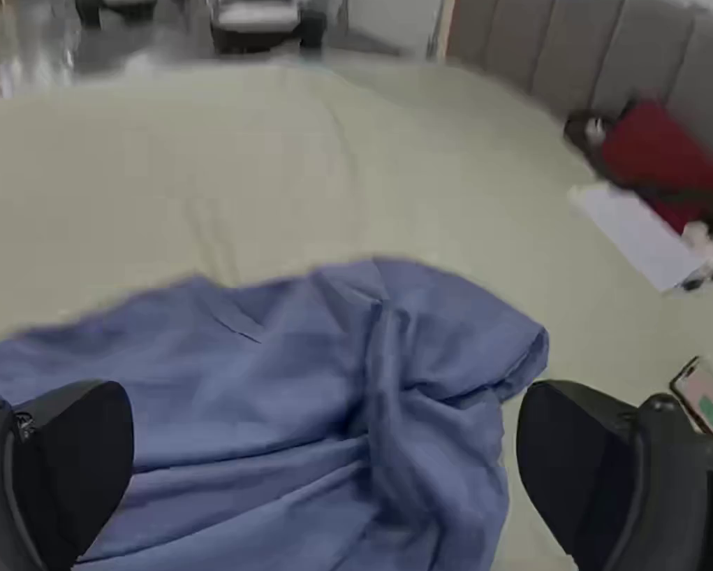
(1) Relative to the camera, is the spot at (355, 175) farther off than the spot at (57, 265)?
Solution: yes
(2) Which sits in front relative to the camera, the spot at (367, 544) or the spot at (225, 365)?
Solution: Depth-wise, of the spot at (367, 544) and the spot at (225, 365), the nearer is the spot at (367, 544).
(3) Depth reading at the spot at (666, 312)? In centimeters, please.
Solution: The scene depth at the spot at (666, 312) is 40.1 centimetres.
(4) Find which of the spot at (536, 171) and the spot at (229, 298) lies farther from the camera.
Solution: Given the spot at (536, 171) and the spot at (229, 298), the farther one from the lens is the spot at (536, 171).
